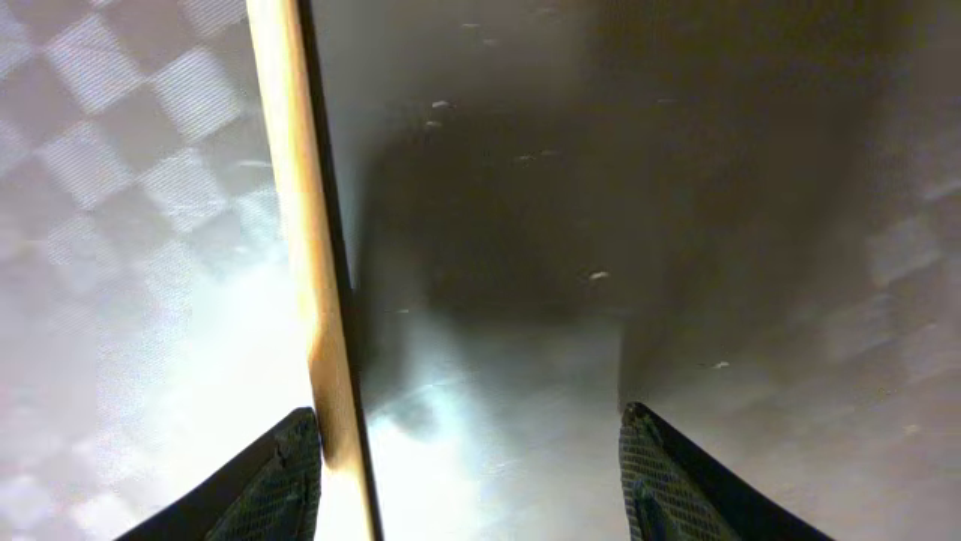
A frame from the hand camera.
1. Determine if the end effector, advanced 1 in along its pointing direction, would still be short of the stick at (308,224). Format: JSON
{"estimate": false}
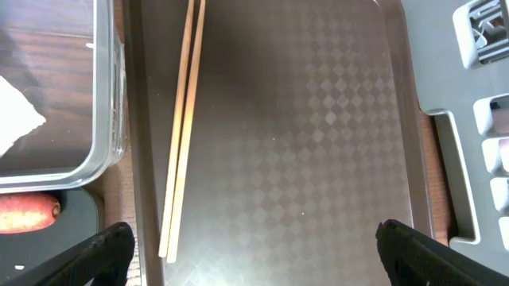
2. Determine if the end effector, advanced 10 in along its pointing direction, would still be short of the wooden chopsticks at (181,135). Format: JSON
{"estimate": false}
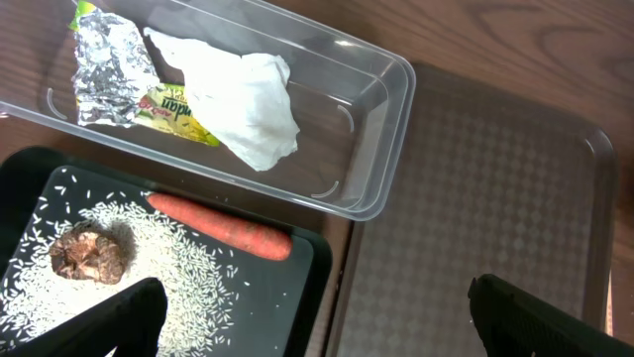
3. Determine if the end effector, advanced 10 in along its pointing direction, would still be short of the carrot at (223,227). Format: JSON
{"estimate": false}
